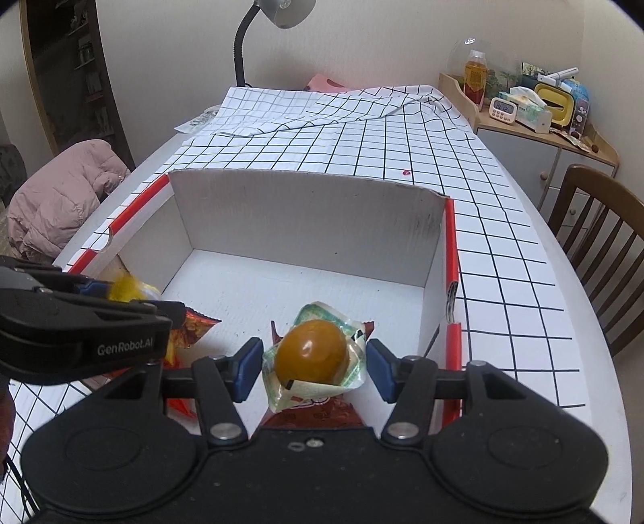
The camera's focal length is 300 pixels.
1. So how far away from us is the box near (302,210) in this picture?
approx. 10.7 in
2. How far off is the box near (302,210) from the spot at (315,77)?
approx. 32.2 in
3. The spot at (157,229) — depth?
approx. 11.0 in
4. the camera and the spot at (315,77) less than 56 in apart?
yes
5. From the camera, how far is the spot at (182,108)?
approx. 37.3 in
